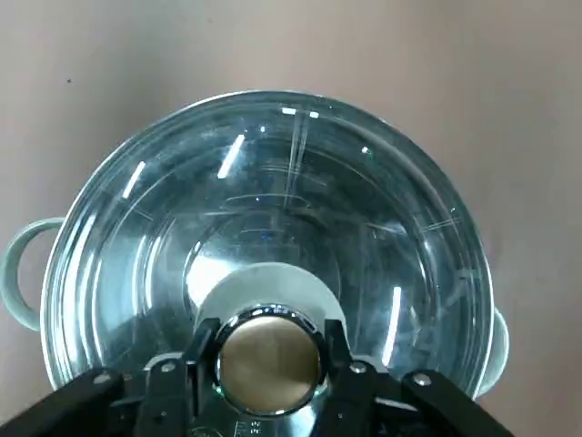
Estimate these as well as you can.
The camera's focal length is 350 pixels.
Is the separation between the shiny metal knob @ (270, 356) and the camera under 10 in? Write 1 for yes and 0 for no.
1
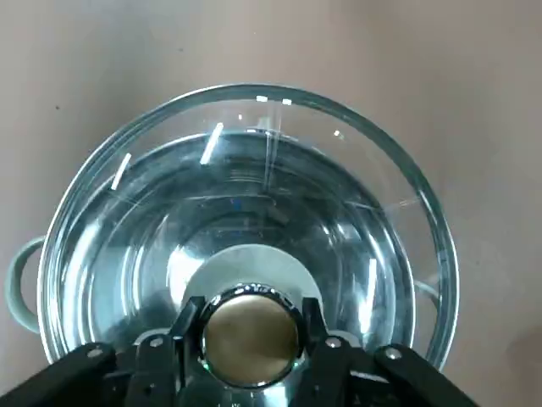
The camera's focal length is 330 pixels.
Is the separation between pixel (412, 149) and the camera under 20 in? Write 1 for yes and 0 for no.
1
